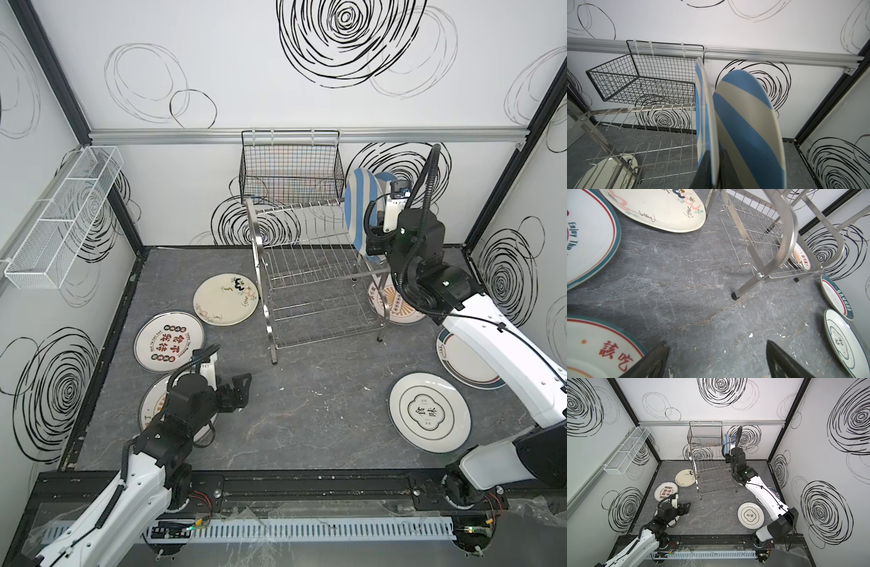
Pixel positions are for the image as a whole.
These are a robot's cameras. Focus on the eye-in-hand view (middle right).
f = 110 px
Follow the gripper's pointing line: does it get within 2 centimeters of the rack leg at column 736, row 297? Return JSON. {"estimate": false}
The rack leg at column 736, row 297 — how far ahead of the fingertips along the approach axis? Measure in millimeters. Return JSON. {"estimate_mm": 123}
